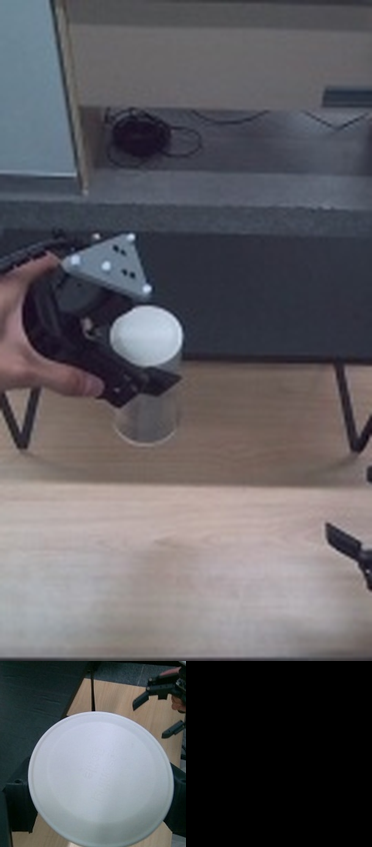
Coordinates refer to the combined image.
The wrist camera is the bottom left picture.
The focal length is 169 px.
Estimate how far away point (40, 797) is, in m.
0.071
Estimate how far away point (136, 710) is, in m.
0.541
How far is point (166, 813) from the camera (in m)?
0.068
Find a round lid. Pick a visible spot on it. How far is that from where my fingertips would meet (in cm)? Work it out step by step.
Where the fingertips would meet: at (88, 765), depth ≈ 11.4 cm
Round lid: at (101, 777), depth ≈ 7.5 cm
Forward = object depth − fingertip depth = 7.5 − 11.4 = -3.9 cm
Right of the fingertips ≈ 0.3 cm
Down from the fingertips ≈ 0.3 cm
Total distance = √(forward² + right² + down²) = √((-3.9)² + 0.3² + 0.3²) = 3.9 cm
